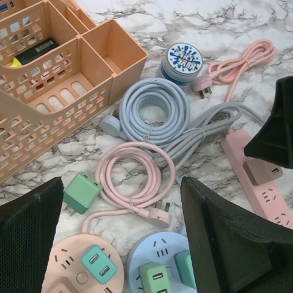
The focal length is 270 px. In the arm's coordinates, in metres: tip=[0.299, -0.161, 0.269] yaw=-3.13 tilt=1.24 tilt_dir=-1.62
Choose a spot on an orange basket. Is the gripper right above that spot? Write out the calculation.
Orange basket: at (121, 58)
Going straight down, the gripper lands at: (97, 223)
Offset right in the image: about 0.026 m
Offset up in the image: about 0.267 m
Image right, in the arm's axes = (cos(yaw), sin(yaw)) = (cos(-3.13), sin(-3.13)) = (-1.000, -0.012)
Image up, in the arm's axes = (-sin(yaw), cos(yaw)) = (0.012, -1.000)
Move = offset right * image right + offset up * image up = 0.026 * (-1.000, -0.012) + 0.267 * (0.012, -1.000) = (-0.023, -0.267) m
Goal = tip + move = (0.299, -0.161) + (-0.023, -0.267) = (0.276, -0.428) m
Distance to move = sqrt((-0.023)^2 + (-0.267)^2) = 0.268 m
Lined up (within 0.02 m)? 0.268 >= 0.02, so no
